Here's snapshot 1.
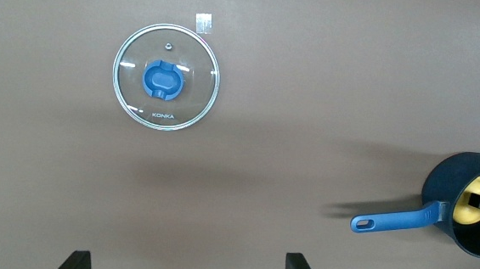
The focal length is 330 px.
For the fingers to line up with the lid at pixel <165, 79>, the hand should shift 5.7 centimetres left.
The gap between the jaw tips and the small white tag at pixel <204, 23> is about 43.1 centimetres.
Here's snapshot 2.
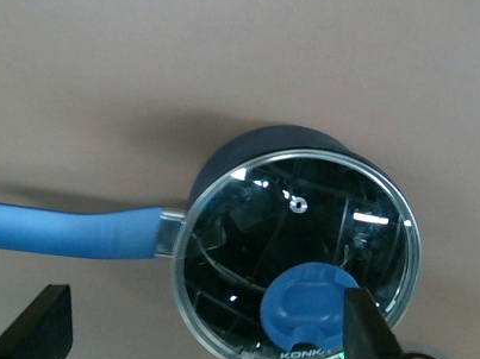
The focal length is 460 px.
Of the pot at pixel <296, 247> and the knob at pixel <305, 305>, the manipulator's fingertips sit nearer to the knob.
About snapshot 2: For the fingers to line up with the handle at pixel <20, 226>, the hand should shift 12.4 centimetres left.
